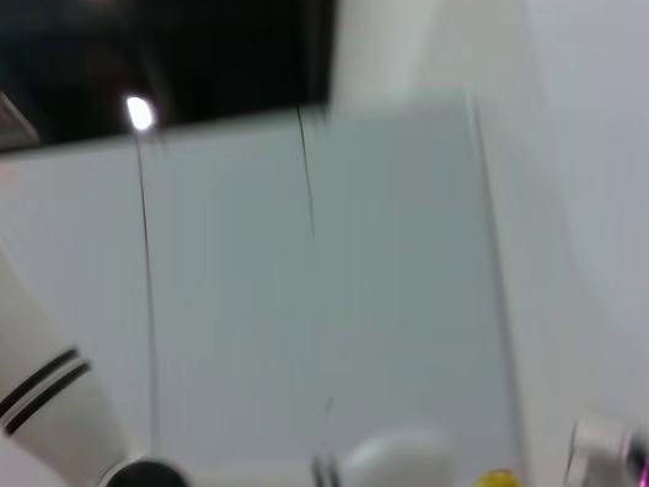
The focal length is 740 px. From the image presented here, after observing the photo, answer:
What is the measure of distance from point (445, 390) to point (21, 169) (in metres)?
0.958

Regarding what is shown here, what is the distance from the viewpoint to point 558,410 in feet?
3.988

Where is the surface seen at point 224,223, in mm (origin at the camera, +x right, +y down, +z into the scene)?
(-200, -41, 1488)

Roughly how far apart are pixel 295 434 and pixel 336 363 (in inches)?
6.07

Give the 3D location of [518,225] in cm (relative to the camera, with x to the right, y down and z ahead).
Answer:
(33.5, -3.1, 129.2)

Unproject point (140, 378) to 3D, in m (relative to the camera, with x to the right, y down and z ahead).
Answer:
(-0.360, 0.264, 1.457)

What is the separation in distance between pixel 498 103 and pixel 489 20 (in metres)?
0.138

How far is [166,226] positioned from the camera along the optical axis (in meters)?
1.498

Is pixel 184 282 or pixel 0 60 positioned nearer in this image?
pixel 184 282

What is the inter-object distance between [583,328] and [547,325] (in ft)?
0.459

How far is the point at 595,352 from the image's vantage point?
3.453 ft

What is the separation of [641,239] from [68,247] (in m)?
1.085

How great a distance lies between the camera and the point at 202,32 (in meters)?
4.451

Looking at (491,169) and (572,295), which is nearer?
(572,295)

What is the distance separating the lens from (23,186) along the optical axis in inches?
60.20

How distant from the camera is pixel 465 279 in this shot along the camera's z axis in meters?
1.420

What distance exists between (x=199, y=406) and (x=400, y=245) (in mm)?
498

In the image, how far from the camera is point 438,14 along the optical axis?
1554 millimetres

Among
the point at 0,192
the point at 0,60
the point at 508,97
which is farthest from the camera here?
the point at 0,60

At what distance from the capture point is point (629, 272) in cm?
92.6

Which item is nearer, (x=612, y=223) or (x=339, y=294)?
(x=612, y=223)

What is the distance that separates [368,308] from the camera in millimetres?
1433

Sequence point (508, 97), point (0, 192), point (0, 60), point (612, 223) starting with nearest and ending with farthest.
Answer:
point (612, 223) → point (508, 97) → point (0, 192) → point (0, 60)
